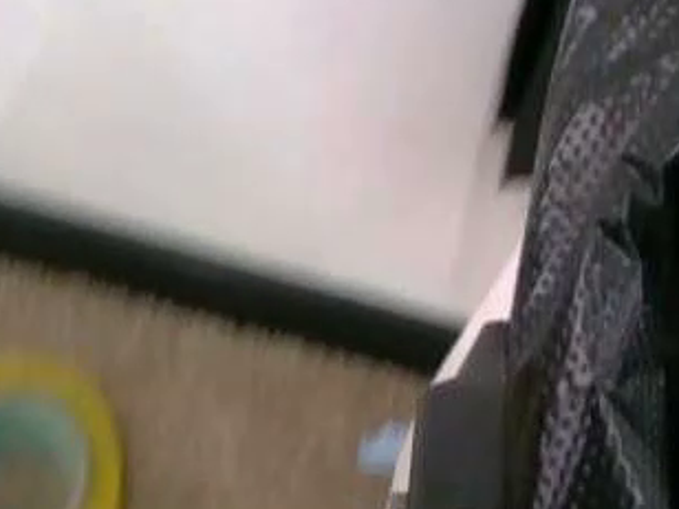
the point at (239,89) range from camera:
459 mm
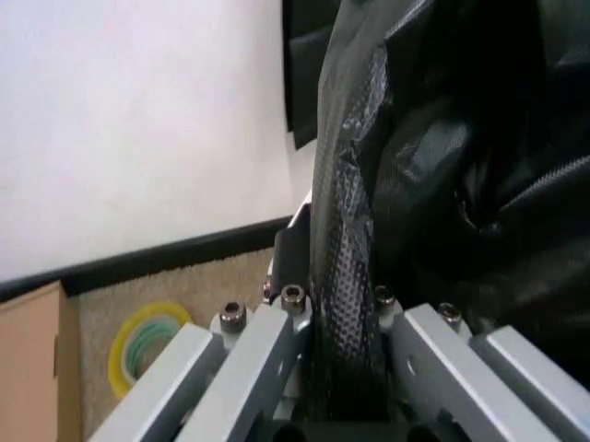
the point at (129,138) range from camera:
422 mm
